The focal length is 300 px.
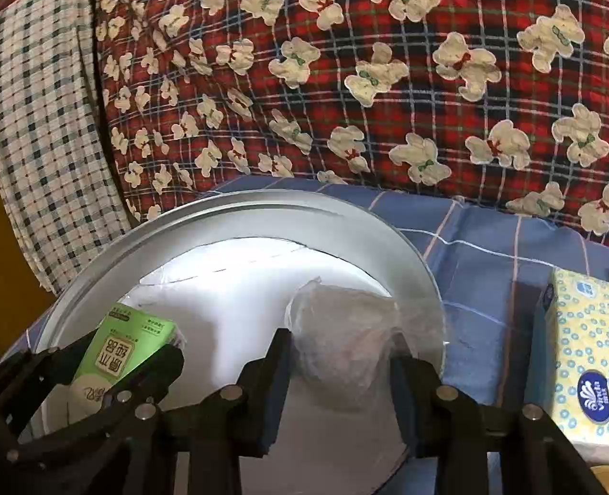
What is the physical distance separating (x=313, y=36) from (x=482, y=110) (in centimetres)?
21.6

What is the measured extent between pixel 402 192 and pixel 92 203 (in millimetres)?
834

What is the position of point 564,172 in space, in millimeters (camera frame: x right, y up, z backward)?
(287, 91, -225)

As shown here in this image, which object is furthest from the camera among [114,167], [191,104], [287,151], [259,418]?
[114,167]

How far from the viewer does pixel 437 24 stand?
21.3cm

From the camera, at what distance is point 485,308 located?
19.4 cm

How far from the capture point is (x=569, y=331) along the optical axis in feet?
0.347

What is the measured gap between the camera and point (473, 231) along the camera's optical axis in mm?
281

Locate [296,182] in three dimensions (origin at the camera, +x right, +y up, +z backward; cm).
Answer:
(-1.3, 10.3, -46.2)

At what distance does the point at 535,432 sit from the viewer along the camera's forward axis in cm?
4.6

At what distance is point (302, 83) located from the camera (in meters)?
0.342

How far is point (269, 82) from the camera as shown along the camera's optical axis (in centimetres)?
36.6

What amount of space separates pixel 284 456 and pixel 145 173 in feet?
2.521

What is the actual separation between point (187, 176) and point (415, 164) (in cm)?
50.7

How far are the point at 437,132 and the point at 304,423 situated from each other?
31.2 cm

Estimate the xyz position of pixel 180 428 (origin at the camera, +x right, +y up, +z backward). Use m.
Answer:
(-0.037, -0.050, -0.067)

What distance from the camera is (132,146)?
0.660 meters

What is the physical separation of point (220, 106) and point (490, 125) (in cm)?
43.8

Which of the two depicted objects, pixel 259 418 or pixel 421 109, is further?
pixel 421 109

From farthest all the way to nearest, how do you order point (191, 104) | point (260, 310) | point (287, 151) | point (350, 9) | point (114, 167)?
point (114, 167), point (191, 104), point (287, 151), point (350, 9), point (260, 310)

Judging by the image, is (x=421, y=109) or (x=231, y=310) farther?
(x=421, y=109)

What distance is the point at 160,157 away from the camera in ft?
2.108

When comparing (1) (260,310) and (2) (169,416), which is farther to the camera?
(1) (260,310)
